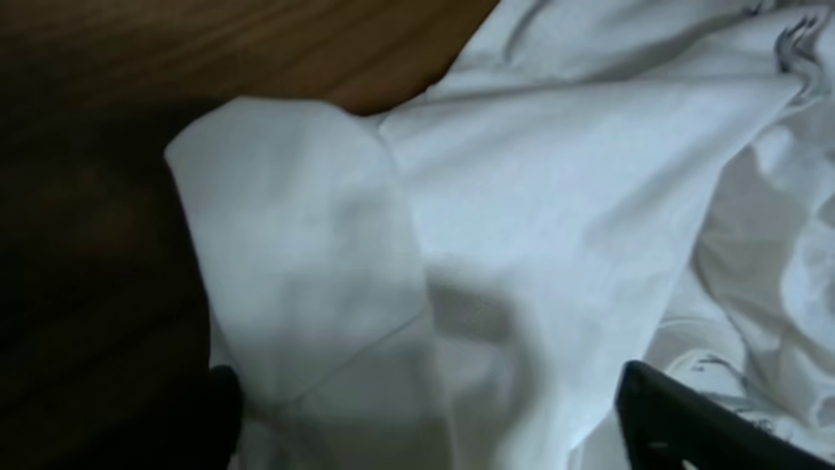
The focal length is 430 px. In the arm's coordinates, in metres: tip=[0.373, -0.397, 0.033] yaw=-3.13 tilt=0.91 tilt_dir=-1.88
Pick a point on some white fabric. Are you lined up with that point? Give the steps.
White fabric: at (445, 243)
Where the gripper would land if lowered vertically: (408, 386)
Gap right in the picture ≈ 0.012 m
Gap up in the picture ≈ 0.041 m
Picture right, in the arm's axes = (cos(yaw), sin(yaw)) = (cos(-3.13), sin(-3.13)) = (-1.000, -0.012)
Picture up, in the arm's axes = (-sin(yaw), cos(yaw)) = (0.012, -1.000)
Move = gap right · picture right + gap up · picture up = 0.012 · (-1.000, -0.012) + 0.041 · (0.012, -1.000) = (-0.012, -0.041) m
New position = tip + move = (0.373, -0.397) + (-0.012, -0.041) = (0.361, -0.438) m
Length of the move = √((-0.012)² + (-0.041)²) = 0.043 m
Lined up (within 0.02 m)? 0.043 ≥ 0.02, so no
